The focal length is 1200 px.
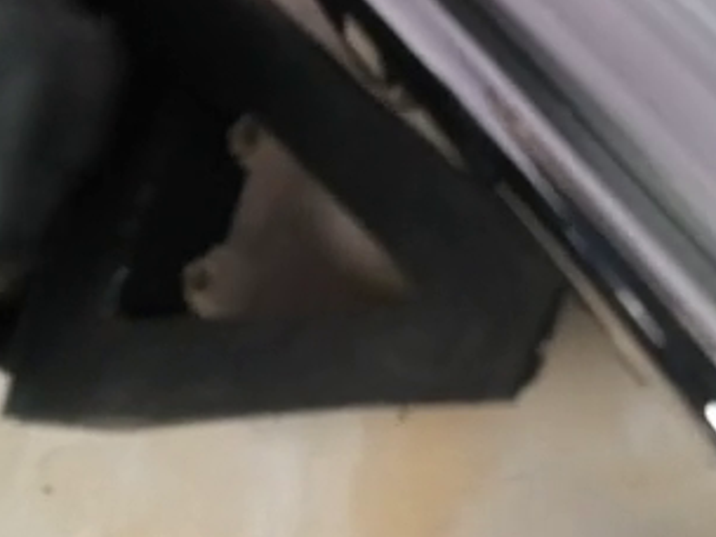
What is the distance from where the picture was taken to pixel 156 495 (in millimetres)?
187

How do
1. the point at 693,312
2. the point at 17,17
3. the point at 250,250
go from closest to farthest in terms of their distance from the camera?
the point at 17,17 < the point at 693,312 < the point at 250,250

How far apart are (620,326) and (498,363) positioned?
1.9 centimetres

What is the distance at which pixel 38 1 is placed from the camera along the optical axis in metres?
0.066

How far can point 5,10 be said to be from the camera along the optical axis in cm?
6.6

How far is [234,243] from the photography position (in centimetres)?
19.8

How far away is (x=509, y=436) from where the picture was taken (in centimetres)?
16.2

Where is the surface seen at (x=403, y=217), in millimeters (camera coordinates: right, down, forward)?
(5, -5, 126)

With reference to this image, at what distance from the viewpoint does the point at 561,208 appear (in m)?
0.105

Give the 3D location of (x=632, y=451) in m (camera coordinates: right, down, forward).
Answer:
(0.035, 0.024, 0.152)

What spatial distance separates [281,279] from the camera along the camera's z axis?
7.50 inches

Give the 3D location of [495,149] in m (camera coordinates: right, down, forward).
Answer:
(0.013, -0.011, 0.112)

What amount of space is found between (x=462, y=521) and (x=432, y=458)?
0.41 inches

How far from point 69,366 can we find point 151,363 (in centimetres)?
1.5

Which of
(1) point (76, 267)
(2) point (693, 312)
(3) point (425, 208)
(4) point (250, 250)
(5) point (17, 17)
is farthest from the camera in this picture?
(4) point (250, 250)

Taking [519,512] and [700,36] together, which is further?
[519,512]

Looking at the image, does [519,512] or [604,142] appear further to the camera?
[519,512]

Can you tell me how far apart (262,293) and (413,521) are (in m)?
0.047

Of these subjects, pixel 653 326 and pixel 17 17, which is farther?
pixel 653 326

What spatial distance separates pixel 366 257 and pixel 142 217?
0.043 meters

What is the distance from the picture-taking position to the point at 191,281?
6.33 inches

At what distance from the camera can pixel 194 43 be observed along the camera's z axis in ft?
0.496
